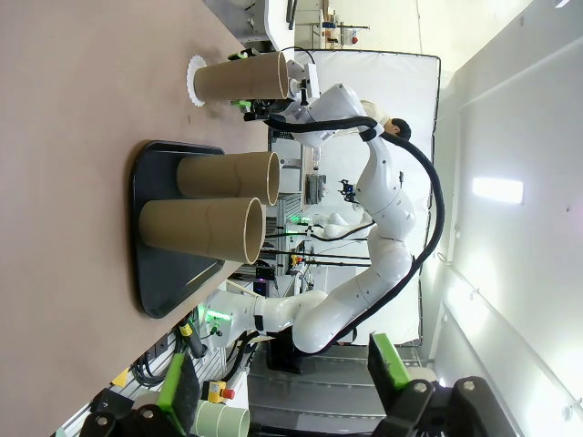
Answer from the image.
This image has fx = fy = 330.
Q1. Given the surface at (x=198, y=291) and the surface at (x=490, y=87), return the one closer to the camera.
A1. The surface at (x=198, y=291).

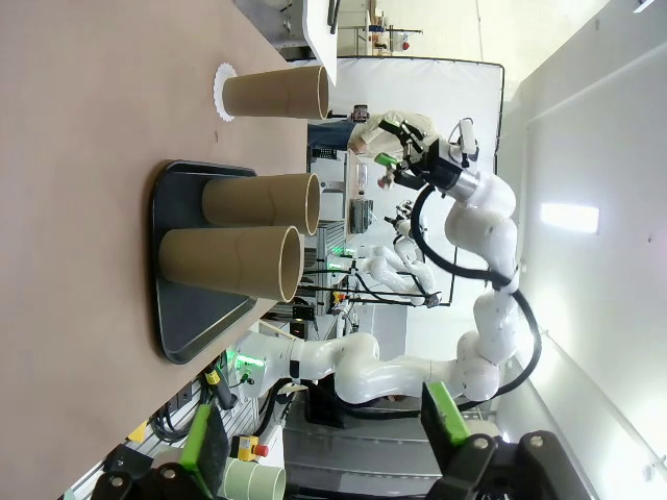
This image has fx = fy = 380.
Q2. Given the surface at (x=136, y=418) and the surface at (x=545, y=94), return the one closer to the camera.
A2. The surface at (x=136, y=418).

